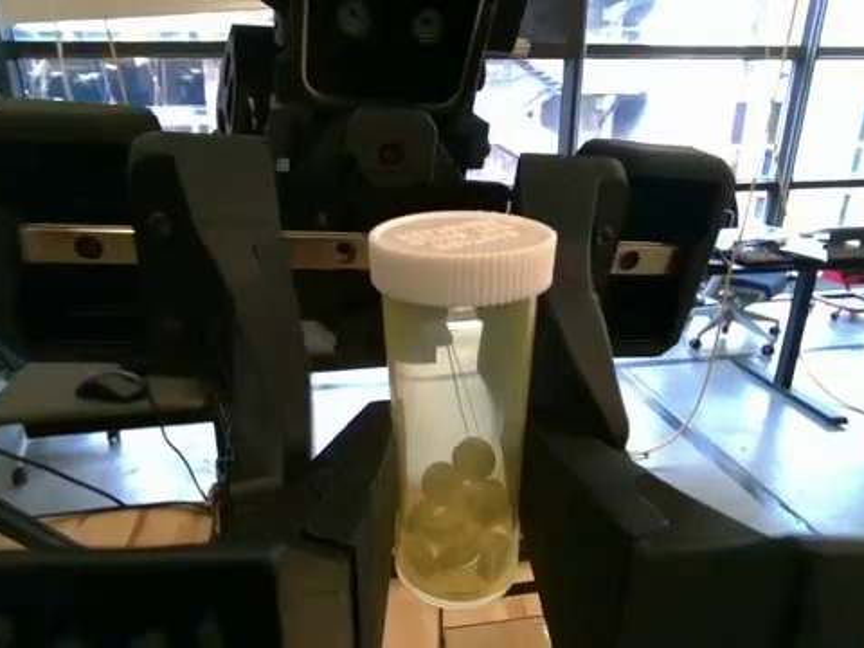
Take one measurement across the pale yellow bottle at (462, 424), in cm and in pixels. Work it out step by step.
Actual size ≈ 6.7 cm
Edges: (462, 213), (462, 607)
Apparent size = 607 - 213 = 394 px
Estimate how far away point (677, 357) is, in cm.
339.1
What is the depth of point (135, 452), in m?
2.29
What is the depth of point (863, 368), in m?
3.16
